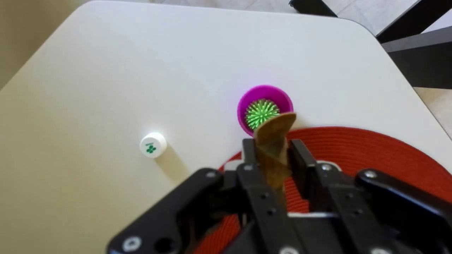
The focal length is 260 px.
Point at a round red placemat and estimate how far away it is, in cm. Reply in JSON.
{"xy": [361, 149], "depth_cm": 30.2}
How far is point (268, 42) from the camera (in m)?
0.29
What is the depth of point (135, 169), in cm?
34.4
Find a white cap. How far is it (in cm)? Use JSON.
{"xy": [153, 144], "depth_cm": 31.9}
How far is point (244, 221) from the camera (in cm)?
10.7
